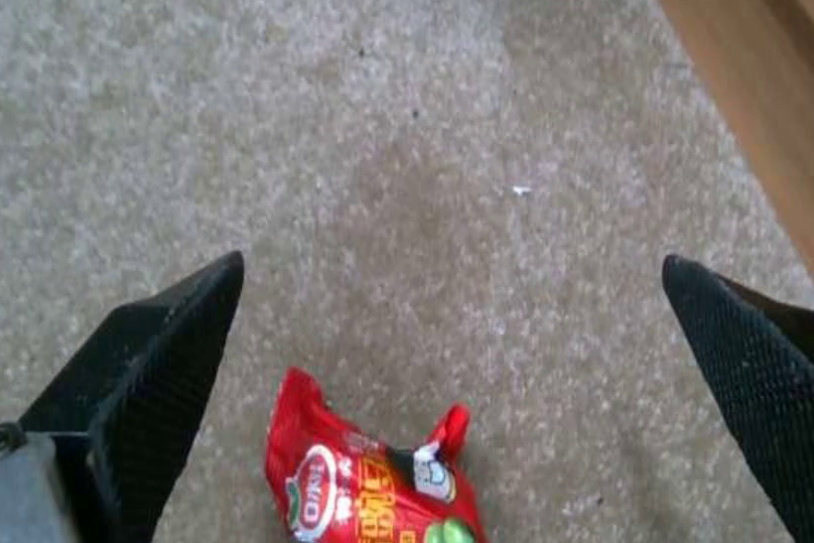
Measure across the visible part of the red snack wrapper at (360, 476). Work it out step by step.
True size ≈ 6.3 cm
Edge pixels: (266, 456), (477, 502)
Size in the image = √((477 - 266)² + (502 - 456)²) = 216 px
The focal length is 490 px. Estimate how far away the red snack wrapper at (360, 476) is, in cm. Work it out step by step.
Distance from the camera = focal length · true size / size in the image = 490 · 6.3 / 216 = 14.3 cm
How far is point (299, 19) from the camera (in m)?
0.236
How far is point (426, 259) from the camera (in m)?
0.193
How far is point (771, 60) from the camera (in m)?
0.209
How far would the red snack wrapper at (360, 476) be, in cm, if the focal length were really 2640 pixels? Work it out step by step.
Distance from the camera = focal length · true size / size in the image = 2640 · 6.3 / 216 = 77.0 cm
